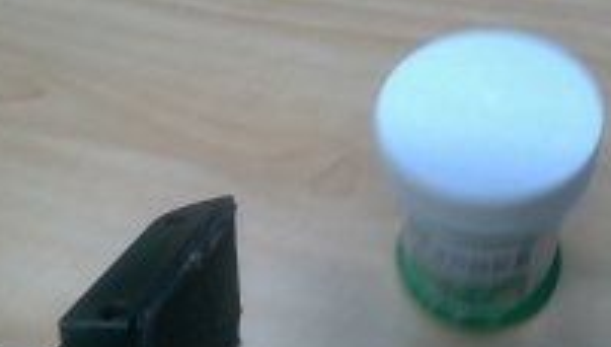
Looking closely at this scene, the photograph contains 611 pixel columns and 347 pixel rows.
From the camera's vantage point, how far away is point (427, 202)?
11.2cm

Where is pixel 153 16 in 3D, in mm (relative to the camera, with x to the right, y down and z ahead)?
(-51, -53, 235)

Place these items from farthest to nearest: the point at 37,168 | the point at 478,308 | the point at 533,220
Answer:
the point at 37,168
the point at 478,308
the point at 533,220

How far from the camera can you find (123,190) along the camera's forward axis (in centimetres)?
19.0

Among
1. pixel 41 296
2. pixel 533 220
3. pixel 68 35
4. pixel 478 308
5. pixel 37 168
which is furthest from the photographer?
pixel 68 35

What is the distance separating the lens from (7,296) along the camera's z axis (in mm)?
175

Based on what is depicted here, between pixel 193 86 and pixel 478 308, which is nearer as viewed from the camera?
pixel 478 308

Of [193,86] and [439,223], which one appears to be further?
[193,86]

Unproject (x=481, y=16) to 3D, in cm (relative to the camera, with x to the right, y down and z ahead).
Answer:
(5.6, -5.0, 20.8)

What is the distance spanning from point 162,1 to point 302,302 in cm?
13.1

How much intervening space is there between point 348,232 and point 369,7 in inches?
3.44

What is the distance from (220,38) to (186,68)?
1.6 cm

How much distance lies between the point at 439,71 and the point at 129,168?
0.349 ft

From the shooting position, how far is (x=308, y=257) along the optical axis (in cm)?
16.6

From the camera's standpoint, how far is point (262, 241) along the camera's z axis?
17.1 cm

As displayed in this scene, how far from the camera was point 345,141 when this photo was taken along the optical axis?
0.613 ft

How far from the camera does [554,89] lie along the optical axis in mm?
115

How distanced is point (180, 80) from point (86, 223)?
55mm

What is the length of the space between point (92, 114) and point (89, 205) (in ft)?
0.115

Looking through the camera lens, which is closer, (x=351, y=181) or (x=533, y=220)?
(x=533, y=220)

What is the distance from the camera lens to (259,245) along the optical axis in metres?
0.171

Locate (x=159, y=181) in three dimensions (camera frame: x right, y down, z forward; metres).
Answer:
(-0.040, 0.002, 0.190)

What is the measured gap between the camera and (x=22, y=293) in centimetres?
17.5
